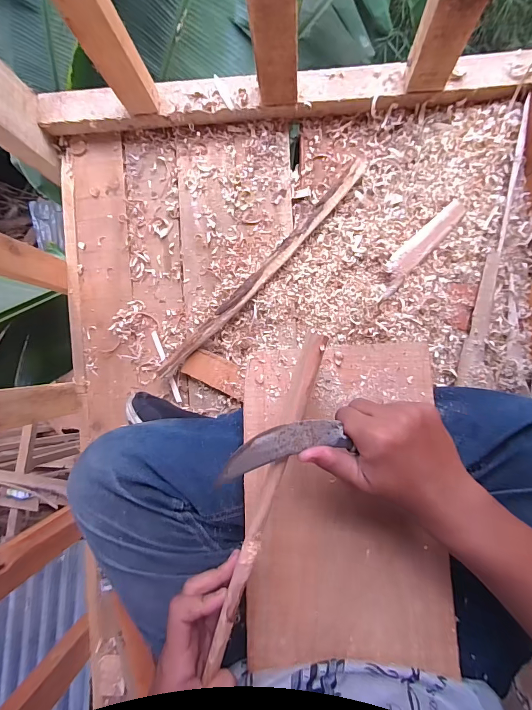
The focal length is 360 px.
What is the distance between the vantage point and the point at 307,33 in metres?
1.416

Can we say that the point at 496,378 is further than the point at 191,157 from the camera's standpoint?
No

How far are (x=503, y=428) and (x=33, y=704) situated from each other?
69.6 cm

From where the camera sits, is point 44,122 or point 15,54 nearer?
point 44,122

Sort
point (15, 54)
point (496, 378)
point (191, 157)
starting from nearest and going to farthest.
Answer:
point (496, 378), point (191, 157), point (15, 54)

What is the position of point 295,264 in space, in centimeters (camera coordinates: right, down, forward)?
(4.5, -13.9, 54.8)

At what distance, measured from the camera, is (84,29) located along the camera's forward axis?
1.287 feet

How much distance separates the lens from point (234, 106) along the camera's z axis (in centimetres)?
51.7

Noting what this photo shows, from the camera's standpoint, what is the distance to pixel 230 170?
1.826 feet

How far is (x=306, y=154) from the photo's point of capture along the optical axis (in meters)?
0.549

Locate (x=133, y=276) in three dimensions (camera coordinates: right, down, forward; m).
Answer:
(-0.213, -0.126, 0.577)

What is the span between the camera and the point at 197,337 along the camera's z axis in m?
0.544

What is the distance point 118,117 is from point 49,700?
85.1 centimetres

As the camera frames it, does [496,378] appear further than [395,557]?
Yes

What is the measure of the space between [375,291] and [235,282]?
0.213 metres

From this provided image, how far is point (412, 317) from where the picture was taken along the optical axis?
1.728 feet

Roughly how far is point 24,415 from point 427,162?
0.673 metres

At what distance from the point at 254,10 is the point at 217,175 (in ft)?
0.675

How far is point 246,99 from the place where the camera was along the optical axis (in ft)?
1.694

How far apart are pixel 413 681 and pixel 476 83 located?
710 mm

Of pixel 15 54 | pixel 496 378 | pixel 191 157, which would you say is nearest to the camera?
pixel 496 378

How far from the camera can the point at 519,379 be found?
1.635 ft

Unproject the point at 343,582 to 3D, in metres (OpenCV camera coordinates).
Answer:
(0.077, 0.227, 0.359)
